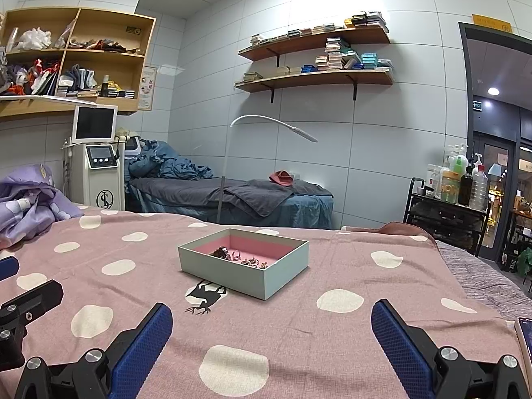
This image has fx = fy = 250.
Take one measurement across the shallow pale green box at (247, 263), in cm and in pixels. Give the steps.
Physical size: about 22.4 cm
Edge pixels: (178, 251), (299, 272)
Apparent size = sqrt((299 - 178)^2 + (272 - 251)^2) = 123 px
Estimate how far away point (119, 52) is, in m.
1.275
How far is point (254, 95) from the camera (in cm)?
189.1
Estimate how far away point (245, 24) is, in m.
1.805
